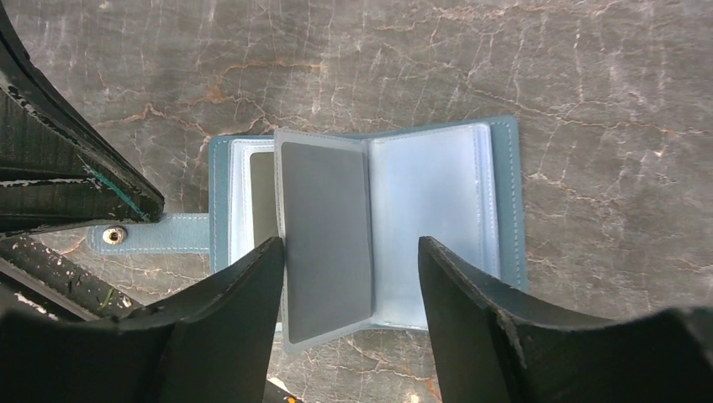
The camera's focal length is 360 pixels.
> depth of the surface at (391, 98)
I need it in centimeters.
19.7 cm
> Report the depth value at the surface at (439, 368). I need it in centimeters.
12.2 cm
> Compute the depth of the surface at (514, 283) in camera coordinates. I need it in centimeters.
17.8 cm
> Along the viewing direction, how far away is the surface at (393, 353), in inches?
7.4 in
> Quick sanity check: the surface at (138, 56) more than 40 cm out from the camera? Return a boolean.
false
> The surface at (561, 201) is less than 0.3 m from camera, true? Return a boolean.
true
